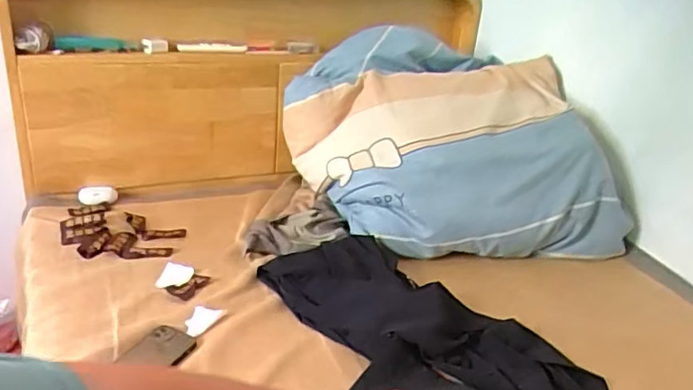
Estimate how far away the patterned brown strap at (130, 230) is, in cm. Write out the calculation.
Endpoints: (60, 231), (187, 231)
Real size ≈ 26.6 cm
Size in pixels = 187 - 60 = 127 px
Focal length ≈ 560 px
Depth = focal length · real size / size in pixels = 560 · 26.6 / 127 = 117.3 cm
